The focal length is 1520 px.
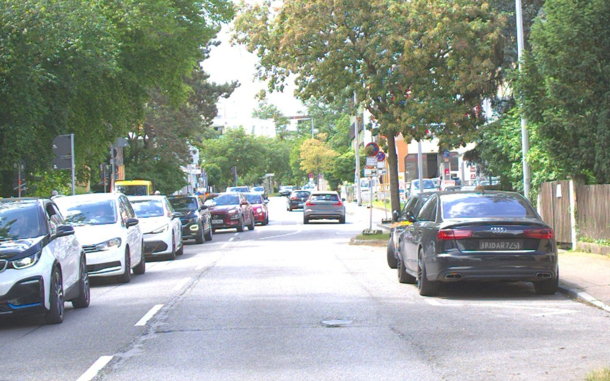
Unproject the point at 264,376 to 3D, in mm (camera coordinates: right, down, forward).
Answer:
(-334, 1527, 12491)

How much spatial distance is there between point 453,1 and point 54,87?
1536 cm

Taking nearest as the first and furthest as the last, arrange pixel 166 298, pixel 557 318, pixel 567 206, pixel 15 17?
1. pixel 557 318
2. pixel 166 298
3. pixel 567 206
4. pixel 15 17

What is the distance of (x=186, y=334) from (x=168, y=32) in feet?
112

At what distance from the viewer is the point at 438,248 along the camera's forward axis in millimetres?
20943

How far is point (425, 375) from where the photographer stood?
487 inches

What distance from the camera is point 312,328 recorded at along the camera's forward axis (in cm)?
1659

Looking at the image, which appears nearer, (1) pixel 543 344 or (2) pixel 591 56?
(1) pixel 543 344

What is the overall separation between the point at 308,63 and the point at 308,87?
1.50 meters

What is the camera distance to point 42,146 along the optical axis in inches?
2028

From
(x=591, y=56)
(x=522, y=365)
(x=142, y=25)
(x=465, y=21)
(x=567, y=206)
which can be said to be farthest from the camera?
(x=142, y=25)

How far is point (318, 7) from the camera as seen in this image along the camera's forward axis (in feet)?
131

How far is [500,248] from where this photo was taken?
66.1 feet

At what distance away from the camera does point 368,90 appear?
4069cm

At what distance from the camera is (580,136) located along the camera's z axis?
3046 centimetres

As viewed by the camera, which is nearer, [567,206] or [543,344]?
[543,344]

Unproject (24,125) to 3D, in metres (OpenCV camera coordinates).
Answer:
(-7.95, -1.83, 42.99)

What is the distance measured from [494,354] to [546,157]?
21.0 m

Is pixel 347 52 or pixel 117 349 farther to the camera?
pixel 347 52

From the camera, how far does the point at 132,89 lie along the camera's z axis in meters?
57.3

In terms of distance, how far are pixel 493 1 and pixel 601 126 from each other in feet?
34.3

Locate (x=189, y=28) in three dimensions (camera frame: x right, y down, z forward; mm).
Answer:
(-4095, -5679, 53617)

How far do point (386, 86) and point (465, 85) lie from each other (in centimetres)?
238
